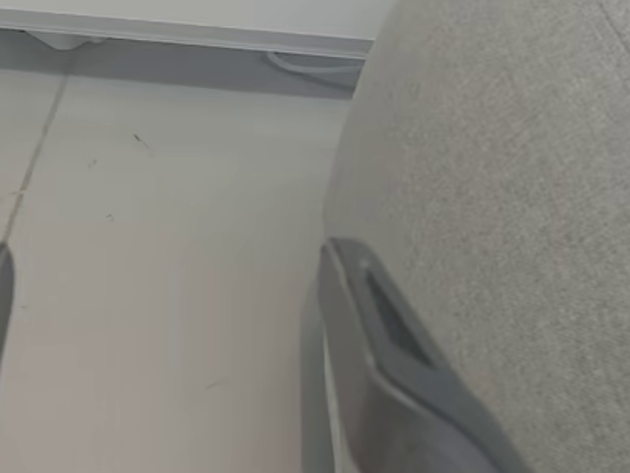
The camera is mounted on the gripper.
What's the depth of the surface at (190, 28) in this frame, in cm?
About 68.9 cm.

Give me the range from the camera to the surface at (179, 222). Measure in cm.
Roughly 62.9 cm.

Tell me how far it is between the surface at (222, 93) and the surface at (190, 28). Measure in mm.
Approximately 92 mm.

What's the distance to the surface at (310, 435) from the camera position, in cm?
About 51.9 cm.

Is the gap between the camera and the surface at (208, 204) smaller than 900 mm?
Yes.

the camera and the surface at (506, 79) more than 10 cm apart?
Yes.

